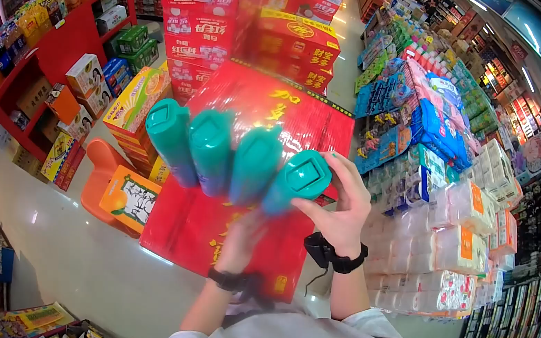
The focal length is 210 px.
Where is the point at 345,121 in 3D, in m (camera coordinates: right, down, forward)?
(0.198, -0.125, 0.531)

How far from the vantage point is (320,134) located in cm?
50.1

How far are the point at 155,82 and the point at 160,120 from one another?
72.4 centimetres

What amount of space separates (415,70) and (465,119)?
0.617 metres

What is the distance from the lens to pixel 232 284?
354 mm

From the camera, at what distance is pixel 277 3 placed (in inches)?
39.65

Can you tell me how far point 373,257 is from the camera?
1030 mm

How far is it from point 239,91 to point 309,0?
47.96 inches

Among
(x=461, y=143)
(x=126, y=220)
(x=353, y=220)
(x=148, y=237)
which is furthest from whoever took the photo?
(x=461, y=143)

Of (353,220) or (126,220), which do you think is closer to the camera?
(353,220)

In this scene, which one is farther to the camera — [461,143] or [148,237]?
[461,143]

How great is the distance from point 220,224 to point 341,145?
1.170ft

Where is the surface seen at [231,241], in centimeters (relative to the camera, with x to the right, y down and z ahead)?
(-7.2, 13.3, 36.8)

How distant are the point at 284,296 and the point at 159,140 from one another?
0.435 metres

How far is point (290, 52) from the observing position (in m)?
0.737

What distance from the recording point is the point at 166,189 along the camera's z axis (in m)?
0.483

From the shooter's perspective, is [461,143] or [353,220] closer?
[353,220]

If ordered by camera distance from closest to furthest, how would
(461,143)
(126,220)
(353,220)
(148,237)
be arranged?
(353,220)
(148,237)
(126,220)
(461,143)

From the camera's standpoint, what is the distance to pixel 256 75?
1.718 feet

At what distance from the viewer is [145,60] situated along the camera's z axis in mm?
1623

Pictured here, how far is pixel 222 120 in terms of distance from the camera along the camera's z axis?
0.453 metres

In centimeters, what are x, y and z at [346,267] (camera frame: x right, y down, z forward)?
(11.7, 15.1, 28.5)

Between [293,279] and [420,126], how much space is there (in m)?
1.251
